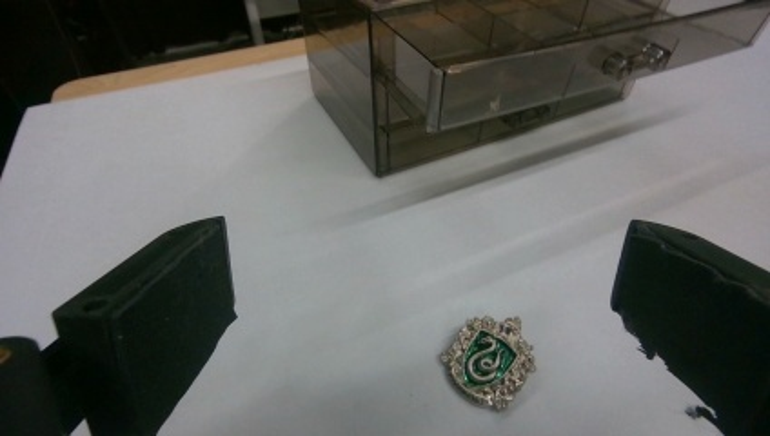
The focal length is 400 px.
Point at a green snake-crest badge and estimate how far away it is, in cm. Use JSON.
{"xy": [487, 358], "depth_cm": 16.6}
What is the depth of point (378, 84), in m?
0.214
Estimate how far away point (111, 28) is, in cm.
142.5
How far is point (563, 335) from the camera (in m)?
0.185
